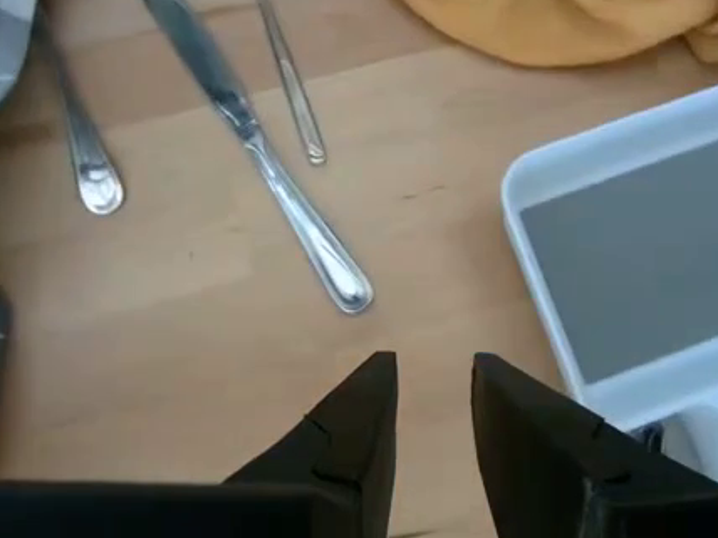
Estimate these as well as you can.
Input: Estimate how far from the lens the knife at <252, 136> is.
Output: 11.3 in.
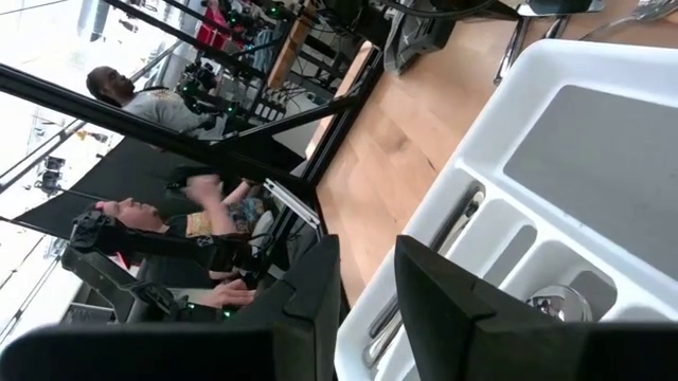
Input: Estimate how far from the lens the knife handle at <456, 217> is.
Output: 14.0 in.
